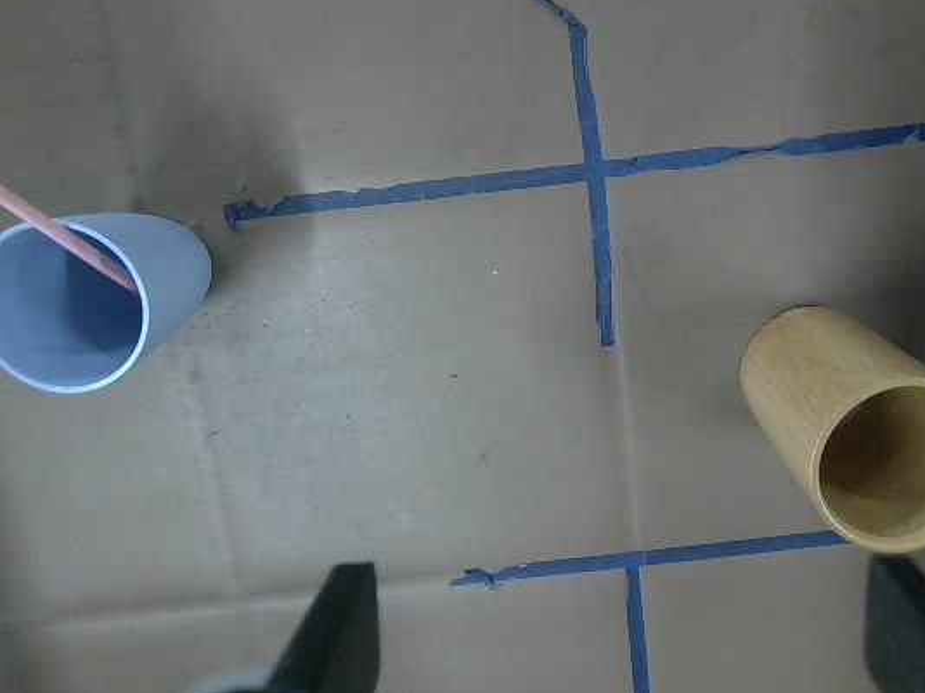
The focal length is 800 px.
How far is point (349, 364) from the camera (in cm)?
46.3
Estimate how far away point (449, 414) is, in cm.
47.0
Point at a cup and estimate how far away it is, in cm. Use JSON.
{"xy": [77, 305], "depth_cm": 40.5}
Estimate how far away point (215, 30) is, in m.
0.424
